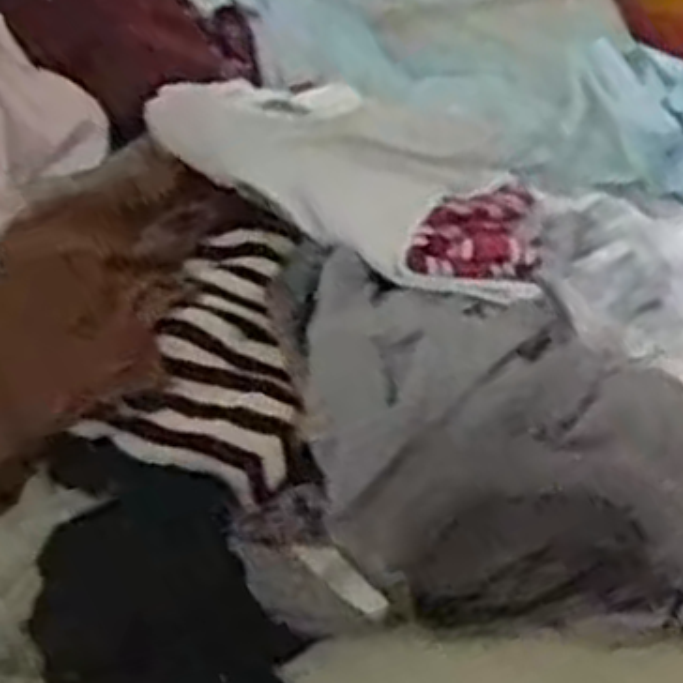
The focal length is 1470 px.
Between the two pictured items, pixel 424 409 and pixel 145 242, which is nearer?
pixel 424 409

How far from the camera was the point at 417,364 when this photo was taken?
80.4 centimetres

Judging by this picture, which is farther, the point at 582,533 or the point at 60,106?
the point at 60,106

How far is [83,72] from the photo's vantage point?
110.6 cm

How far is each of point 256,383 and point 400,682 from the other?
0.639 ft

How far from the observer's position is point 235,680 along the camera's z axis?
76.0cm

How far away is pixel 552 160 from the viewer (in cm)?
100.3

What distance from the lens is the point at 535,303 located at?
2.803 ft

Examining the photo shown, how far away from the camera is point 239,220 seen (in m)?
0.936

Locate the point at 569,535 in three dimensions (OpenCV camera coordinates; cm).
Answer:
(11.9, 10.2, 76.3)

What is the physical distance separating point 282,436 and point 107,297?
16.9 centimetres

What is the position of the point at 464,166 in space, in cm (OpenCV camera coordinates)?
(7.5, -10.7, 90.6)

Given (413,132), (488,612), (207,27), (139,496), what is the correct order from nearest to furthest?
(488,612)
(139,496)
(413,132)
(207,27)

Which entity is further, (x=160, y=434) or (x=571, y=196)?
(x=571, y=196)

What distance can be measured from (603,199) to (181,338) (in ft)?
1.012

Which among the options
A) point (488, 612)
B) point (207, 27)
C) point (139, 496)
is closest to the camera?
point (488, 612)

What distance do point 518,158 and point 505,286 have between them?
164mm

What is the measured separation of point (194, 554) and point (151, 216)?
0.236 meters

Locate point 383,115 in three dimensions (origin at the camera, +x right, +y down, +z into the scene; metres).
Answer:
(0.027, -0.142, 0.940)

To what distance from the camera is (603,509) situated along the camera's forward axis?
2.516ft

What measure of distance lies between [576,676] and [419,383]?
178mm

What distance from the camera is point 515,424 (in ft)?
2.582

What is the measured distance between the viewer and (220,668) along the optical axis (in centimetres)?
76.7
